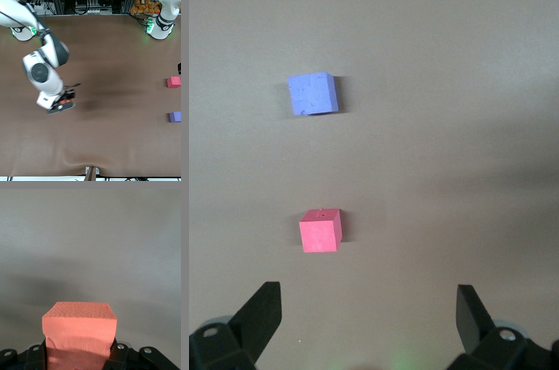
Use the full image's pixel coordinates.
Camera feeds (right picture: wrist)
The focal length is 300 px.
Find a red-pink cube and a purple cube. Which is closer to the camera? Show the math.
Red-pink cube: at (320, 231), depth: about 51.9 cm
Purple cube: at (313, 94), depth: about 45.9 cm
Compare the depths: 45.9 < 51.9
Closer to the camera: purple cube
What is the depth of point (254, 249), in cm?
59.4
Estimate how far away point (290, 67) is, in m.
0.503
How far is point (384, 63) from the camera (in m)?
0.499
